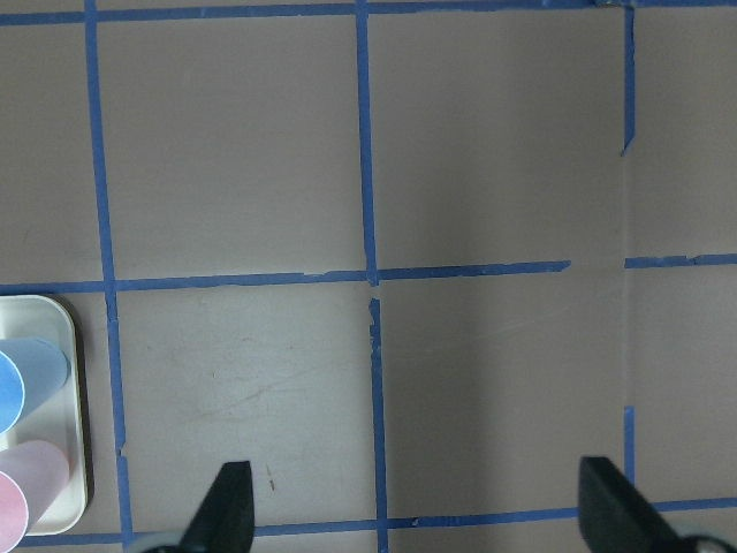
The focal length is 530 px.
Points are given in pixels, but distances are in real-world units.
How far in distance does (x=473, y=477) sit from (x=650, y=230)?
287 millimetres

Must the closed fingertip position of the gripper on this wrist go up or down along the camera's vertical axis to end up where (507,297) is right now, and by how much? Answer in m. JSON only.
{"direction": "up", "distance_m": 0.039}

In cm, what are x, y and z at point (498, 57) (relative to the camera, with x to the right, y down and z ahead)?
(11.5, -20.1, 48.4)

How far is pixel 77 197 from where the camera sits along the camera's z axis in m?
0.482

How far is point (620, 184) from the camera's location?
49.6cm

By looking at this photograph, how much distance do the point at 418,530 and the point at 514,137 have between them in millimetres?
382

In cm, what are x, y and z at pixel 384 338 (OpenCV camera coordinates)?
(1.2, 5.6, 50.0)

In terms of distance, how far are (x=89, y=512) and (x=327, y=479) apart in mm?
227

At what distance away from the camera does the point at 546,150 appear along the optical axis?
492mm

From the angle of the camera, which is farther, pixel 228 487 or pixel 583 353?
pixel 583 353

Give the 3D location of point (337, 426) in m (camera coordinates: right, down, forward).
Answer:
(-0.032, 0.140, 0.505)

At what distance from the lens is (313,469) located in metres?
0.507

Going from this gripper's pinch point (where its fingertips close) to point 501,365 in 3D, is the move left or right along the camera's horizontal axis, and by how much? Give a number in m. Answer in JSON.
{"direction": "right", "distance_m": 0.110}

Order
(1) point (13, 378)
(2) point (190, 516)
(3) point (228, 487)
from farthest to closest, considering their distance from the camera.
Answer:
1. (2) point (190, 516)
2. (1) point (13, 378)
3. (3) point (228, 487)

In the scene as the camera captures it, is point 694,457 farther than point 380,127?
Yes

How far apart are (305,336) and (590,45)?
373mm

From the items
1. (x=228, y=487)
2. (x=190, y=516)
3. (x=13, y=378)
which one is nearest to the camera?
(x=228, y=487)

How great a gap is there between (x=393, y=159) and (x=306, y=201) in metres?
0.088

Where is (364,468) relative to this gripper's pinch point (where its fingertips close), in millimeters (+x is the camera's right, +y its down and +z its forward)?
(-19, 123, 348)

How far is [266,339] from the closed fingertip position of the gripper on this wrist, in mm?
354

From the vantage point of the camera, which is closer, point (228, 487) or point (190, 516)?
point (228, 487)

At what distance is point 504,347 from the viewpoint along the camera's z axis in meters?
0.504

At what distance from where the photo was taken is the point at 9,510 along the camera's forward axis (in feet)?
1.458

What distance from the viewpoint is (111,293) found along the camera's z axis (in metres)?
0.489

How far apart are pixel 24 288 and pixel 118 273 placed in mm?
86

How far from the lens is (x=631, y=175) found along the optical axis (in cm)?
49.6

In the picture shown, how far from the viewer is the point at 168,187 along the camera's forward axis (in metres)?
0.484
